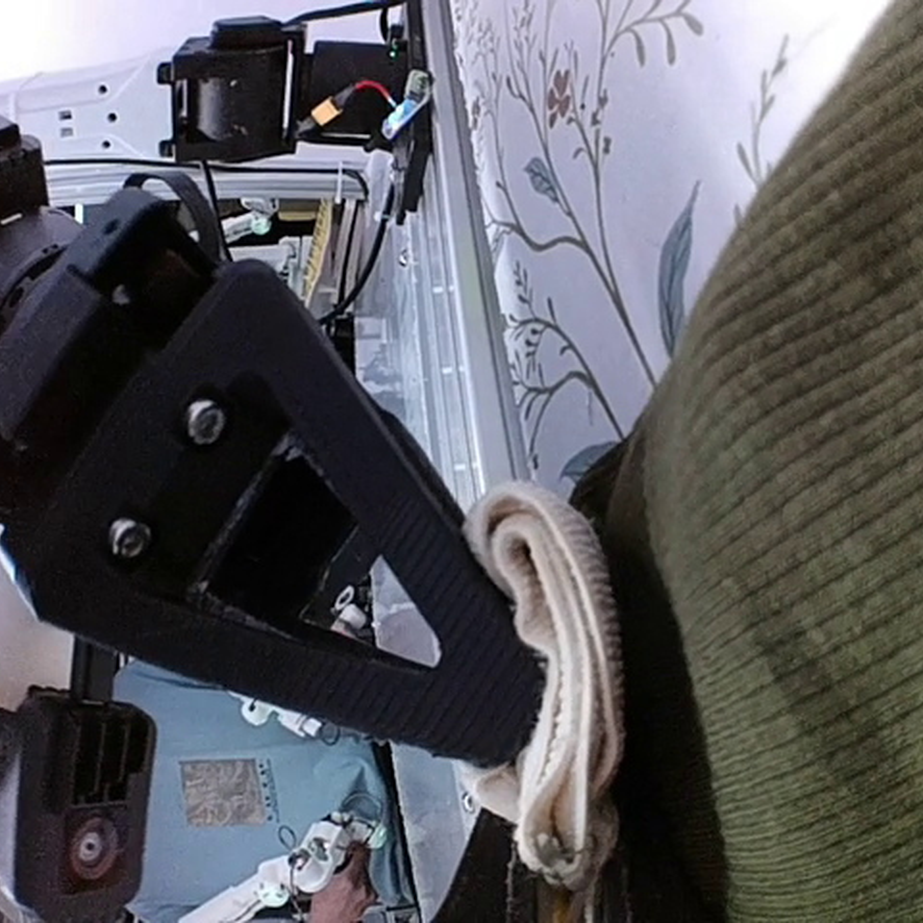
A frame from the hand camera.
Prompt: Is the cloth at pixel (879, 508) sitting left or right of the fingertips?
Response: right

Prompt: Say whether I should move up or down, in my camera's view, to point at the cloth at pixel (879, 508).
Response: up

